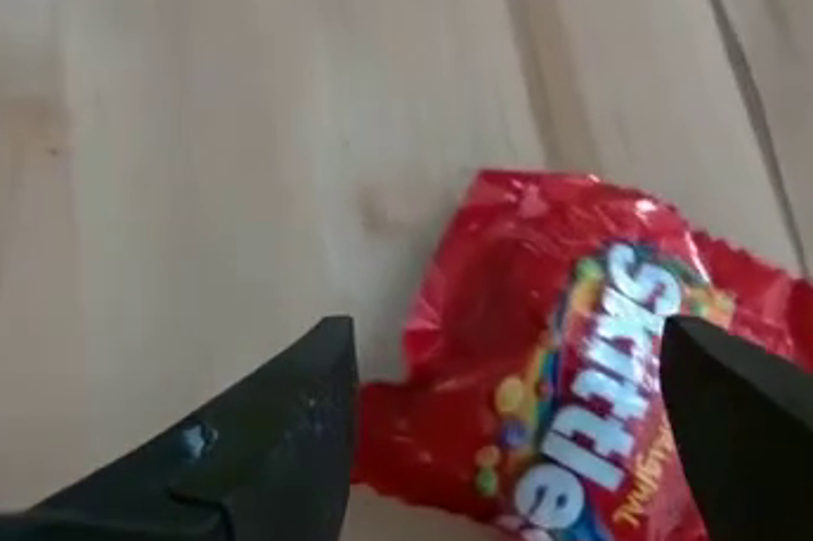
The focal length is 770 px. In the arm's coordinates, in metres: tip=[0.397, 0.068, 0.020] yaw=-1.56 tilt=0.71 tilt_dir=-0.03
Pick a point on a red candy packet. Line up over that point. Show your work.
Red candy packet: pixel (518, 435)
Spot straight below the gripper: (523, 370)
Error right in the image ≈ -0.001 m
Error up in the image ≈ -0.010 m
Image right, in the arm's axes = (cos(yaw), sin(yaw)) = (cos(-1.56), sin(-1.56)) = (0.011, -1.000)
Image up, in the arm's axes = (-sin(yaw), cos(yaw)) = (1.000, 0.011)
Move = error right * image right + error up * image up = -0.001 * (0.011, -1.000) + (-0.010) * (1.000, 0.011) = (-0.010, 0.001) m
Goal = tip + move = (0.397, 0.068) + (-0.010, 0.001) = (0.387, 0.069) m
Distance to move = sqrt((-0.010)^2 + 0.001^2) = 0.010 m
Lined up before the move (within 0.02 m)? 0.010 < 0.02, so yes
